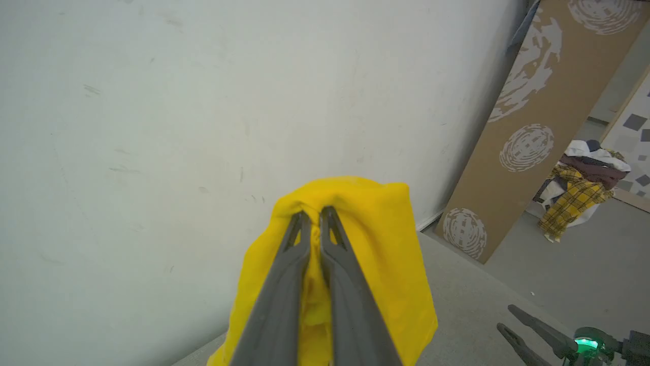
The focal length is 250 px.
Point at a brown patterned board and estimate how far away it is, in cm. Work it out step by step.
Location: (527, 131)
Opposite edges: (501, 92), (572, 137)
Apparent size = √((572 - 501)² + (137 - 92)²) = 84 px
Physical size ≈ 22.5 cm
Distance from the camera = focal length × physical size / apparent size = 250 × 22.5 / 84 = 67.0 cm
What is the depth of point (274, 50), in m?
0.321
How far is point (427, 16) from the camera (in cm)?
45.7
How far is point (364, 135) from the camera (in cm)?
51.8
